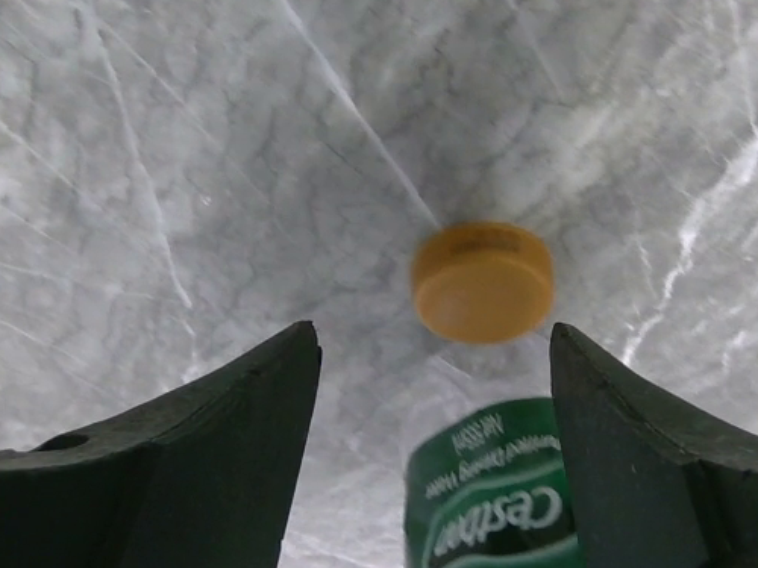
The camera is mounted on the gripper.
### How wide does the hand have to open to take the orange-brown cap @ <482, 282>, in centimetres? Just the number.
3.9

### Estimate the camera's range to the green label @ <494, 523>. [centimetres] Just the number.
14.3

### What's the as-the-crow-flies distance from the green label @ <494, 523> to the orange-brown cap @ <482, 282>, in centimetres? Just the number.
6.0

